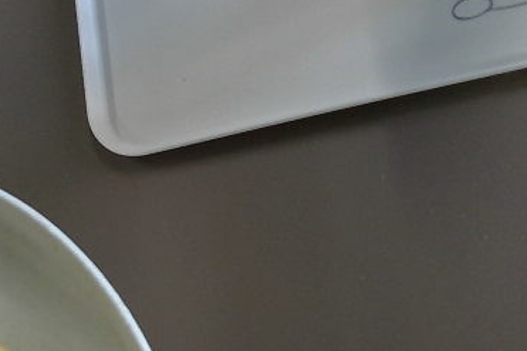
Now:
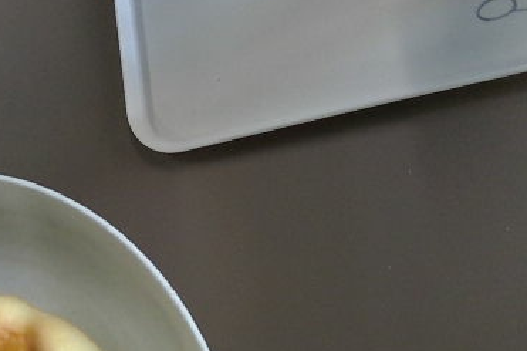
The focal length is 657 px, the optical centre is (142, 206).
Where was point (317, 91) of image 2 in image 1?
[287, 92]
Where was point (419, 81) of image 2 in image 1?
[393, 82]
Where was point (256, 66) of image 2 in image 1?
[223, 65]
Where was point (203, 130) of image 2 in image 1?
[168, 132]
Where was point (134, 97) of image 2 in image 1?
[95, 97]
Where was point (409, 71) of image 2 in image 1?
[383, 72]
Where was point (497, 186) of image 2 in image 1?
[474, 192]
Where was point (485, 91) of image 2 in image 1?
[461, 93]
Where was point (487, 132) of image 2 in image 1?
[464, 136]
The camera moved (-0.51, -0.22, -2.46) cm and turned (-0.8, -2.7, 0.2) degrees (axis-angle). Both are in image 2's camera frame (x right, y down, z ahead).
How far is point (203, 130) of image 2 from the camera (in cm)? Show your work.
Same point in image 1: (168, 132)
Lens distortion: small
With the camera's turn undone = (168, 132) rotated by (0.8, 2.7, -0.2) degrees = (199, 122)
Parallax in y = 122 - 130 = -8 px, too small to triangulate
Depth ~ 43.2 cm
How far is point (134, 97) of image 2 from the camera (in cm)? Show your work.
Same point in image 1: (95, 97)
Lens distortion: small
With the camera's turn undone = (95, 97) rotated by (0.8, 2.7, -0.2) degrees = (126, 88)
Parallax in y = 88 - 97 = -9 px, too small to triangulate
Depth ~ 45.2 cm
